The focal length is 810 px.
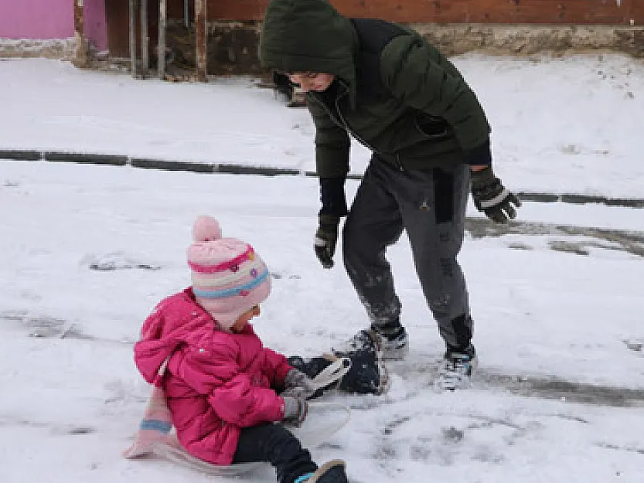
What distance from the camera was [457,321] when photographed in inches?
123

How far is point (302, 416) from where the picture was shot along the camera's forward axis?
2.67m

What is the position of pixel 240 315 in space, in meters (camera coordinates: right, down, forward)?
(-0.27, 0.24, 2.65)

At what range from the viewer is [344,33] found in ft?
8.64

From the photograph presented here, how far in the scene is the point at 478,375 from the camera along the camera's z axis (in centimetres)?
330

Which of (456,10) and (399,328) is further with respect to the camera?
(456,10)

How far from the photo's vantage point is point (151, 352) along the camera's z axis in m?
2.58

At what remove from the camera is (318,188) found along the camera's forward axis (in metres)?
5.86

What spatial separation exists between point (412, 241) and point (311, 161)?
3611mm

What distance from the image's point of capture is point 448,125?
112 inches

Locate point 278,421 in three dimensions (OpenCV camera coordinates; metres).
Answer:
(-0.14, 0.59, 2.67)

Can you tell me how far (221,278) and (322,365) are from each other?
67 centimetres

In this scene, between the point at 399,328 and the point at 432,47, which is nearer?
the point at 432,47

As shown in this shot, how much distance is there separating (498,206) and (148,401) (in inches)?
53.4

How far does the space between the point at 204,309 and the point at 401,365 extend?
106 cm

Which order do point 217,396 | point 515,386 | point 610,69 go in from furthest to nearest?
point 610,69, point 515,386, point 217,396

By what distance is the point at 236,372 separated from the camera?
2.53 metres

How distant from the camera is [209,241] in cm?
266

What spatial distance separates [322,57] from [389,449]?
1332mm

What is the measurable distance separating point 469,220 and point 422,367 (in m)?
2.23

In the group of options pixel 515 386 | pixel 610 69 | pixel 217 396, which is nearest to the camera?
pixel 217 396

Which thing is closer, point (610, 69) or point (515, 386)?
point (515, 386)

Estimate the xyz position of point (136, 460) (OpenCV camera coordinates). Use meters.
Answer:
(-0.59, 0.70, 2.60)
